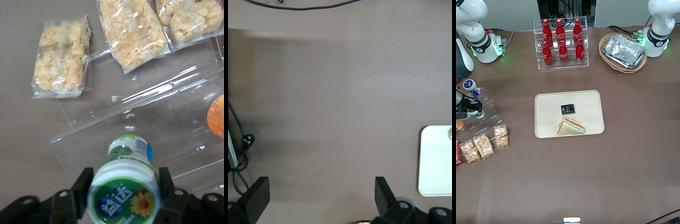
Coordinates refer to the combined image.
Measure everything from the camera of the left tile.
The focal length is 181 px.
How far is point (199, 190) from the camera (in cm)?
30.8
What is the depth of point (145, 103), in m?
0.283
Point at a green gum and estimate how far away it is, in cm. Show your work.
Pixel: (124, 192)
Opposite edges: (93, 178), (157, 178)
Size in pixels = 157 - 93 = 64 px
True size ≈ 4.6 cm
Depth = focal length × true size / size in pixels = 181 × 4.6 / 64 = 13.0 cm
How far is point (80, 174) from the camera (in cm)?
13.1
